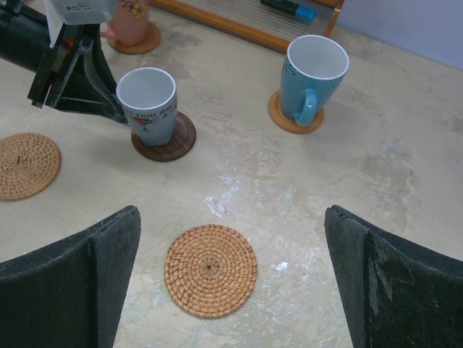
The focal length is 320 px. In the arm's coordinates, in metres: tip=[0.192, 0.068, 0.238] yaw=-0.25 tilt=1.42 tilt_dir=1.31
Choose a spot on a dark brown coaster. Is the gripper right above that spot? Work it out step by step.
Dark brown coaster: pixel (173, 145)
Where the gripper would land: (217, 295)
Gap right in the image ≈ -0.068 m
Gap up in the image ≈ 0.196 m
Image right, in the arm's axes = (cos(yaw), sin(yaw)) = (cos(-0.25), sin(-0.25)) = (0.969, -0.247)
Image up, in the arm's axes = (-sin(yaw), cos(yaw)) = (0.247, 0.969)
Move = gap right × image right + gap up × image up = -0.068 × (0.969, -0.247) + 0.196 × (0.247, 0.969) = (-0.017, 0.207) m
Goal = tip + move = (0.192, 0.068) + (-0.017, 0.207) = (0.175, 0.275) m
Length of the move = √((-0.017)² + 0.207²) = 0.208 m
Lined up (within 0.02 m)? 0.208 ≥ 0.02, so no
